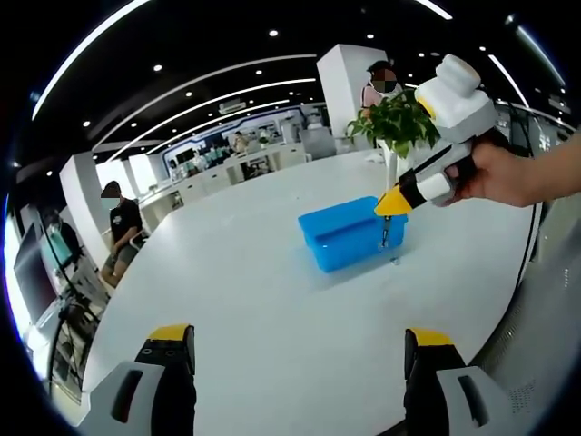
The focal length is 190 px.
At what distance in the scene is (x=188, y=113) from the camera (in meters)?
3.475

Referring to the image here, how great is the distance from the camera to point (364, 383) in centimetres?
14.5

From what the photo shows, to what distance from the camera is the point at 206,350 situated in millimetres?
211

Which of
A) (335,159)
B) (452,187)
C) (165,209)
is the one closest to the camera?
(452,187)

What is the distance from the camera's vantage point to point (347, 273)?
0.949 feet

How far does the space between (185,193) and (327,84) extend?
2865 mm

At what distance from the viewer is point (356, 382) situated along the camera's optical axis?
0.148 meters

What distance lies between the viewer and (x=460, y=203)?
0.376 m

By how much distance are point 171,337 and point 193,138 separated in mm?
5794

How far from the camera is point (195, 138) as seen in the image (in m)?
4.267

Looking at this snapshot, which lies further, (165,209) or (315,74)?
(315,74)

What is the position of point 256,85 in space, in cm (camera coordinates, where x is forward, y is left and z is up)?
(337.3, 103.6, 346.1)

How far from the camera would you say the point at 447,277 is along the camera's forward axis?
223mm

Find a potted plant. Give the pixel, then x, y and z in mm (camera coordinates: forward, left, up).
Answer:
(400, 118), at (494, -335, 391)

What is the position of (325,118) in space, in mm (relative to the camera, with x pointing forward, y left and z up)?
(4389, -646, 3084)

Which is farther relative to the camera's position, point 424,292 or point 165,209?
point 165,209

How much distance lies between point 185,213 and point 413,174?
3.055 ft

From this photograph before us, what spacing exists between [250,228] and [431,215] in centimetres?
45.9
